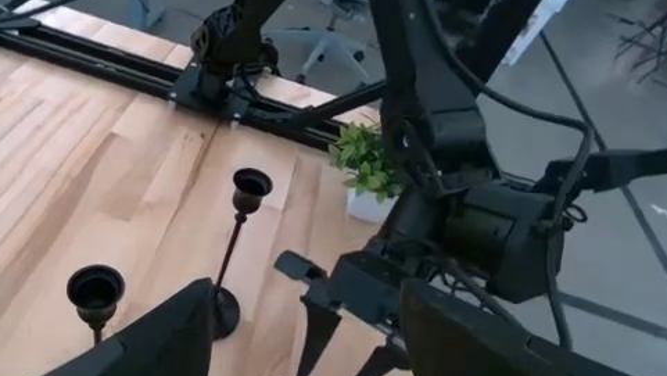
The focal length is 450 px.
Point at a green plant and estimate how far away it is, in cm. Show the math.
Pixel: (357, 153)
Edges: (346, 127), (381, 201)
Apparent size = √((381 − 346)² + (201 − 127)²) = 82 px
True size ≈ 11.0 cm
Distance = focal length × true size ÷ apparent size = 450 × 11.0 ÷ 82 = 60.4 cm
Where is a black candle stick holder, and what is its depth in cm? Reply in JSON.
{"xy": [94, 287], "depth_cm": 27.5}
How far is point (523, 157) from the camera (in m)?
2.732
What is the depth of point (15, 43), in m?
0.732
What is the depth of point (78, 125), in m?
0.657
